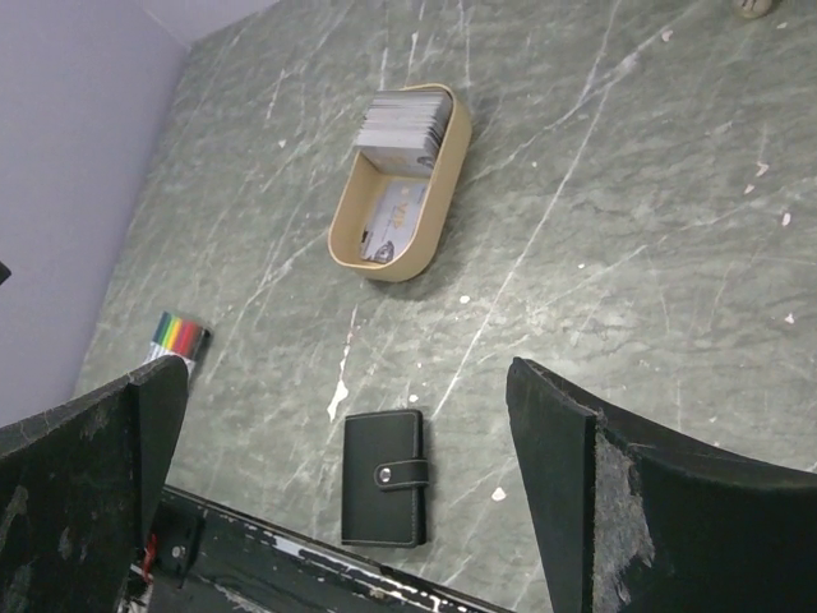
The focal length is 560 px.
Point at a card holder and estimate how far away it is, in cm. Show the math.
Pixel: (384, 465)
Opposite edges: (384, 545), (387, 411)
Span in the image = √((387 - 384)² + (545 - 411)²) = 134 px
Real span ≈ 10.3 cm
Distance = focal length · real span / span in the image = 560 · 10.3 / 134 = 43.0 cm
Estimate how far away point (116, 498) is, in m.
0.109
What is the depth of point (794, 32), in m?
0.388
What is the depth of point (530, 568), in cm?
37.4
